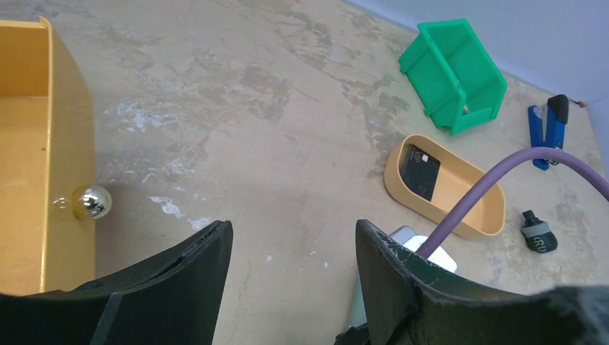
The Euclidean distance from the surface at [590, 36] to the surface at [442, 198] measures 486 mm.
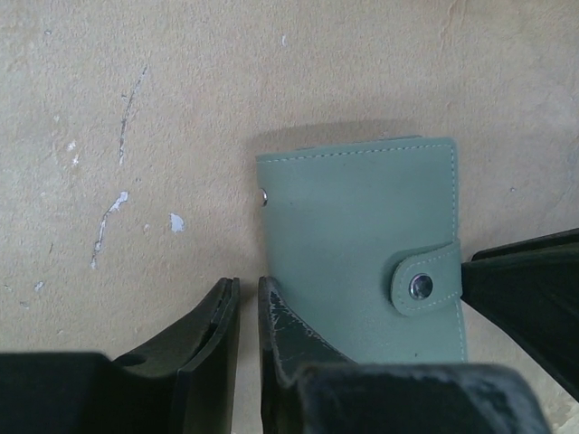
The Euclidean distance from the surface at [232, 21] to the surface at [354, 329] measures 123 mm.
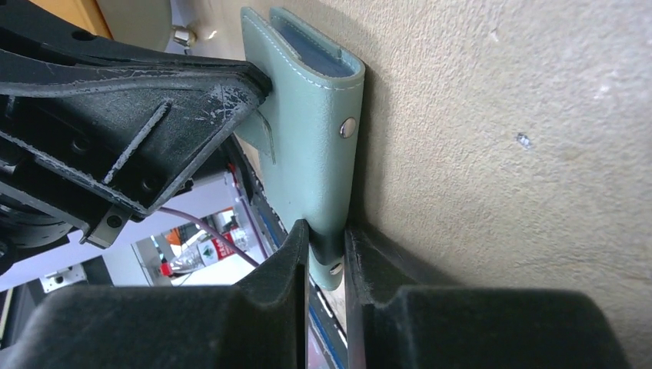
The Euclidean distance from the surface at [79, 211] to the surface at [573, 284] measures 176 mm.
